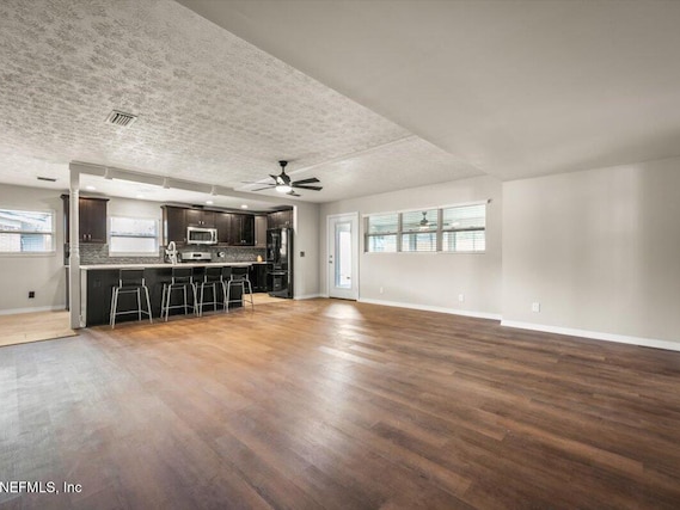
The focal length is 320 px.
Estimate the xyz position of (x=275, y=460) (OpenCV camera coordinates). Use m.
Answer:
(-0.37, 1.16, 1.80)

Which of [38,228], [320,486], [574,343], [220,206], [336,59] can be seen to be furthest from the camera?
[220,206]

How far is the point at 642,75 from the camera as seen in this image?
84.5 inches

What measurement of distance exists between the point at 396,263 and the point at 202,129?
4.88 metres

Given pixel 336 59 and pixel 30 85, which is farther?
pixel 30 85

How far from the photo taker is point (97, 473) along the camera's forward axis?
1.66 meters

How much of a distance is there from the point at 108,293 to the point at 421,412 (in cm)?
545

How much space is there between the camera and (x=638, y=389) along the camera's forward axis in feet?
9.30

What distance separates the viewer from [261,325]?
5.22 meters

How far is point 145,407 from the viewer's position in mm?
2400

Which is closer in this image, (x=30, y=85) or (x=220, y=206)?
(x=30, y=85)

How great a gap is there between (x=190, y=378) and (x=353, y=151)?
3363 mm

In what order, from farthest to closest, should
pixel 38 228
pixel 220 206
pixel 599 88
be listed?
pixel 220 206 → pixel 38 228 → pixel 599 88

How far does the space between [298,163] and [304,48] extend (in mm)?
3187

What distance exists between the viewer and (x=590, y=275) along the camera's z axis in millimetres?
4523

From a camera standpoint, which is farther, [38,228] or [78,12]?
[38,228]

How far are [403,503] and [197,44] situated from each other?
2.94 meters

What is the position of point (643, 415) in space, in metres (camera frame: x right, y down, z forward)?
(2.22, 1.17, 2.40)

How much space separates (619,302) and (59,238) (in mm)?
10333

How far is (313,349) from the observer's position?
12.8 feet

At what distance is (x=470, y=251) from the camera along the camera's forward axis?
613cm

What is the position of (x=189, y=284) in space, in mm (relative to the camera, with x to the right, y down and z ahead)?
(-2935, 577, 6113)

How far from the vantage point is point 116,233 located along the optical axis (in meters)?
7.64
